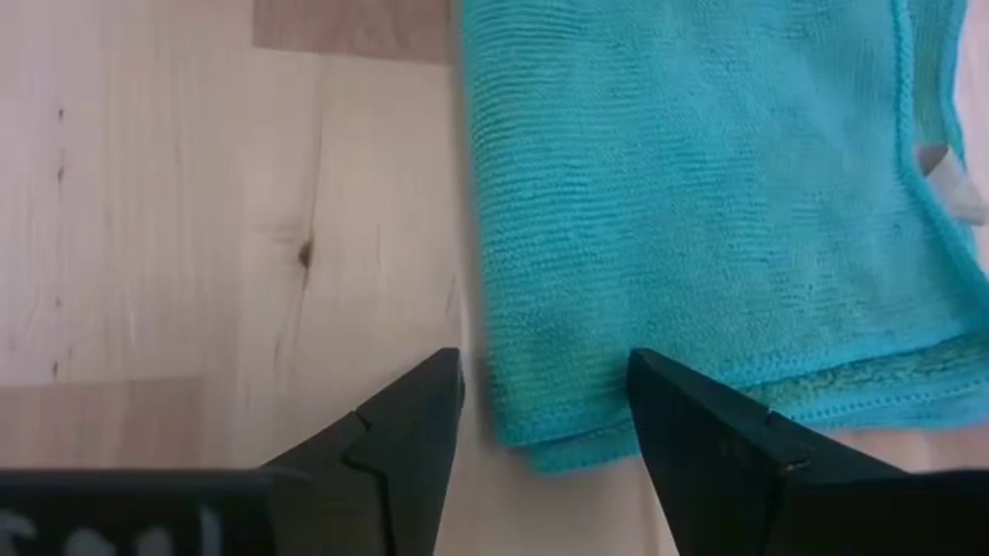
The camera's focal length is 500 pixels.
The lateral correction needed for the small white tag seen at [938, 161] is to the right.
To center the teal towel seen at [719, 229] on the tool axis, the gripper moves 4.7 centimeters right and 2.3 centimeters up.
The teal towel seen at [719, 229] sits 6.0 centimeters from the gripper's fingertips.
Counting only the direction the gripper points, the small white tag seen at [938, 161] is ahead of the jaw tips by 6.0 centimeters.
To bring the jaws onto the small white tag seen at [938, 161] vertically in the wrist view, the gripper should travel 3.6 centimeters up.
